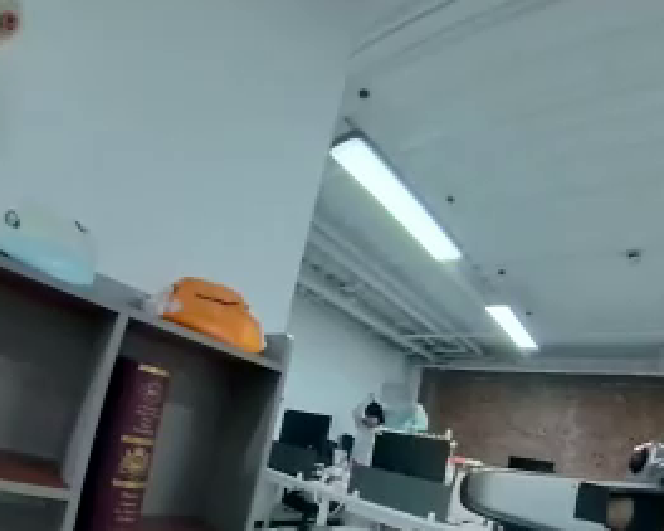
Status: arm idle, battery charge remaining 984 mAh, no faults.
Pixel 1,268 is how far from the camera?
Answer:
0.28 meters
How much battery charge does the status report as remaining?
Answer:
984 mAh
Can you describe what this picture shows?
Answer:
It is a tilted view of an office, with a grey shelf holding a thick dark red book and an orange package on top, and desks with monitors under ceiling lights in the background.
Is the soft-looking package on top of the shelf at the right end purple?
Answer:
No, the package at the right end of the shelf top is orange.
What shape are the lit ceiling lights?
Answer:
Long, narrow rectangles
